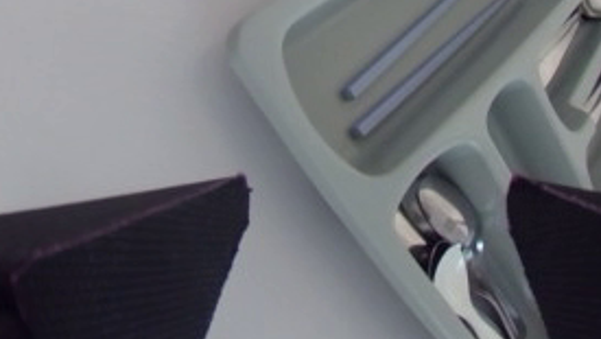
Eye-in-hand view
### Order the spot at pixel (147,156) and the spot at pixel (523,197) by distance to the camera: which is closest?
The spot at pixel (523,197).

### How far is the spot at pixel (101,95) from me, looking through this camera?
0.181 metres.

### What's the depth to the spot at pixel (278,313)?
0.210 metres.

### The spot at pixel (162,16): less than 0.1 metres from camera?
Nope.

